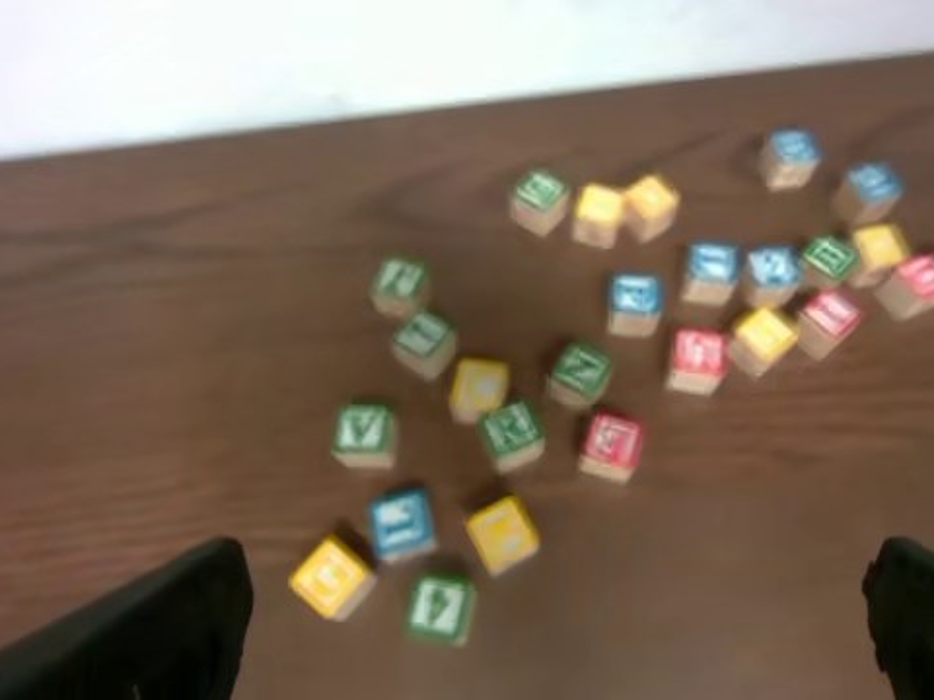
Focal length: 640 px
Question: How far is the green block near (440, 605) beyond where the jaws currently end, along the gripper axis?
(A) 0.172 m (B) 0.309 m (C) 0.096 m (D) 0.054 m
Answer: (A) 0.172 m

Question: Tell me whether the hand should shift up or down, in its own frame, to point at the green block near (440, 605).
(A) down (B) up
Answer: (A) down

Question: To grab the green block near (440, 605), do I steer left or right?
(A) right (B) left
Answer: (B) left

